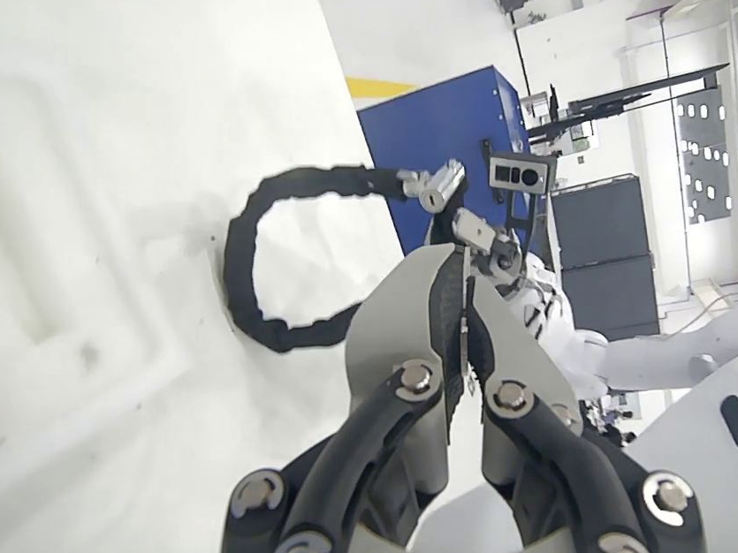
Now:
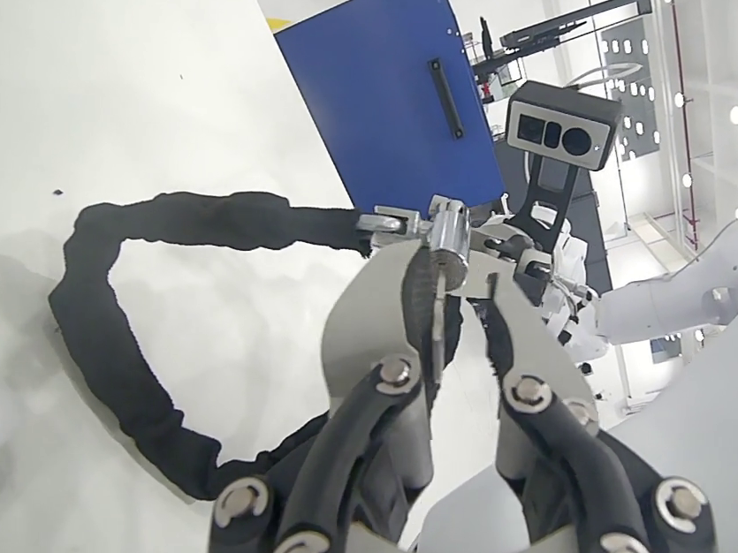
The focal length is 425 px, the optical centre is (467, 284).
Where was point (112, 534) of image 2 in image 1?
[210, 449]
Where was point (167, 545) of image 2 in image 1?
[237, 467]
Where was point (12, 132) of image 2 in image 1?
[192, 201]
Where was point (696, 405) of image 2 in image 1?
[652, 452]
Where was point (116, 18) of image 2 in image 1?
[255, 123]
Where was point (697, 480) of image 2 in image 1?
hidden
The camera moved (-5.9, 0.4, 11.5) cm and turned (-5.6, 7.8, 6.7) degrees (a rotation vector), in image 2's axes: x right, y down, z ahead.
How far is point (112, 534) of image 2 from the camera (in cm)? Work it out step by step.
Same point in image 1: (210, 449)
Lens distortion: too large to triangulate
Estimated depth ≈ 18.6 cm
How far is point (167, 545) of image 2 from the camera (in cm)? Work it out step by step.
Same point in image 1: (237, 467)
Lens distortion: too large to triangulate
Estimated depth ≈ 21.1 cm
